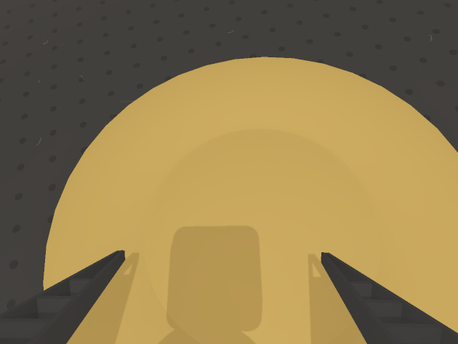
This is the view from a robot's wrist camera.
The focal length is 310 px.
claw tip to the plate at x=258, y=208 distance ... 1.6 inches.
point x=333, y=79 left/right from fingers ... 2.5 inches right.
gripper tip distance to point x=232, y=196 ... 1.7 inches.
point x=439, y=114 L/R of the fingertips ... Right.
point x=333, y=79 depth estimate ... 7.2 inches.
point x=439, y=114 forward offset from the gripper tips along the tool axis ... 2.5 inches.
